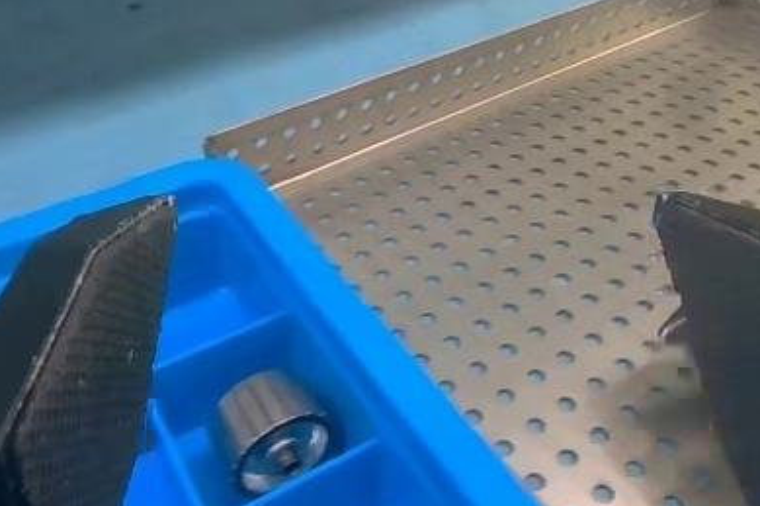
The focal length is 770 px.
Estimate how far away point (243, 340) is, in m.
0.246
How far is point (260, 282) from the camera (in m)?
0.272
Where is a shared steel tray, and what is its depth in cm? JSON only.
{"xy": [479, 182], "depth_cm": 37.3}
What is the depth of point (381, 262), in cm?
32.8
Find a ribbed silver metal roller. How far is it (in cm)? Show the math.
Location: (276, 432)
Opposite edges: (227, 450), (316, 404)
Size in pixels = sqrt((316 - 227)^2 + (450 - 404)^2) = 100 px
Real size: about 2.8 cm
Depth = focal length * real size / size in pixels = 770 * 2.8 / 100 = 21.6 cm
